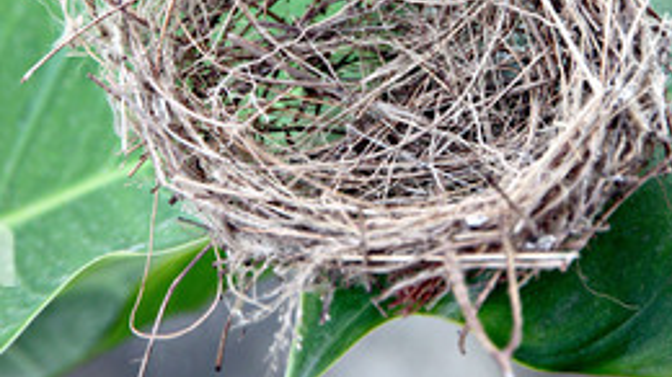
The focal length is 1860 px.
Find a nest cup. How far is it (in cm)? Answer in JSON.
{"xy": [383, 71], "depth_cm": 33.0}
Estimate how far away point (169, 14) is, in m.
0.326
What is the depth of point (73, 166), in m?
0.368
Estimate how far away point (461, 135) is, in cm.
32.7
